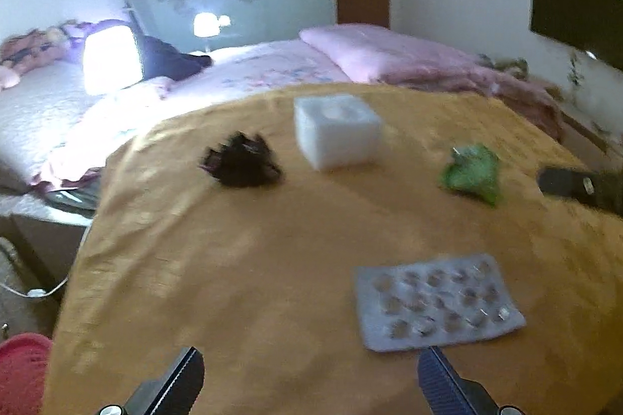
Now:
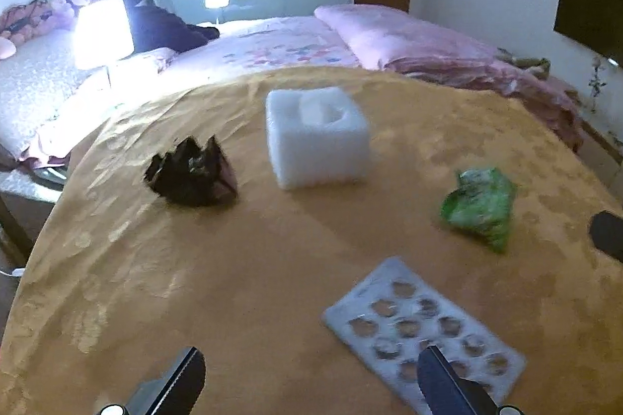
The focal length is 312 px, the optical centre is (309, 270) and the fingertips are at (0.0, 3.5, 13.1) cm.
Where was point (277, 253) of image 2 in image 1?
[321, 212]
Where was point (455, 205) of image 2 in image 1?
[453, 173]
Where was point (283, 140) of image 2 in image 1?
[315, 132]
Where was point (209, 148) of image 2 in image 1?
[255, 140]
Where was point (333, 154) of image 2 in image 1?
[355, 141]
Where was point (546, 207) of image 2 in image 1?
[528, 176]
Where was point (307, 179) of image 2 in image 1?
[335, 161]
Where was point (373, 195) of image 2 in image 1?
[386, 172]
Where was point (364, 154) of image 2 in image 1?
[377, 142]
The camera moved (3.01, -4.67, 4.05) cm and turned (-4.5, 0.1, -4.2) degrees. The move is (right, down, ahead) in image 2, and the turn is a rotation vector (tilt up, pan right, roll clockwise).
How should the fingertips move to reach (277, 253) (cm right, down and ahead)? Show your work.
In image 1: (321, 212)
Lens distortion: small
With the camera's turn undone = (321, 212) rotated by (4.5, -0.1, 4.2) degrees = (326, 187)
Disparity in y = 187 - 253 = -66 px
Pixels from centre = 187 - 270 = -83 px
Depth = (focal length × move down - pixels from centre × move ahead) / disparity = (312 × (-4.67) - (-83) × 4.05) / (-66) = (-1457.04 - (-336.15)) / (-66) = -1120.89 / (-66) = 17.0 cm
Right of the camera = (x - centre x) × depth / focal length = (277 - 309) × 17.0 / 312 = -1.7 cm
Down from the camera = (y - centre y) × depth / focal length = (253 - 270) × 17.0 / 312 = -0.9 cm
Offset = (right, down, depth) - fingertips = (-1.7, -0.9, 17.0) - (0.0, 3.5, 13.1) = (-1.7, -4.4, 3.9) cm
Between the fingers? no
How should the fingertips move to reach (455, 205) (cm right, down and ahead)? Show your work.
In image 1: (453, 173)
Lens distortion: too large to triangulate
Depth by eye ≈ 18.2 cm
Right of the camera ≈ 9.4 cm
Down from the camera ≈ -4.2 cm
Offset = (right, down, depth) - fingertips = (9.4, -4.2, 18.2) - (0.0, 3.5, 13.1) = (9.4, -7.7, 5.1) cm
Between the fingers? no
